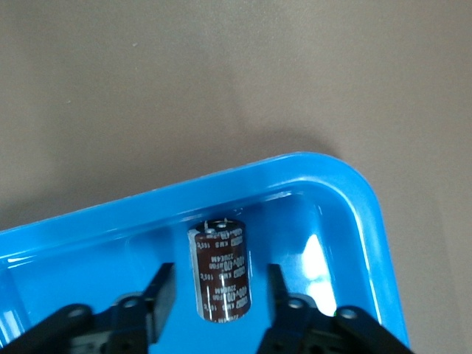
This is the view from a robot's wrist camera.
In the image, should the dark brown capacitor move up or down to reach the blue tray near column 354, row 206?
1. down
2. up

2

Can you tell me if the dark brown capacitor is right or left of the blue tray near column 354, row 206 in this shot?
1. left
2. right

1

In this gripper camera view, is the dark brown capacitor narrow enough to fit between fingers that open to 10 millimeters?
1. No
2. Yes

1

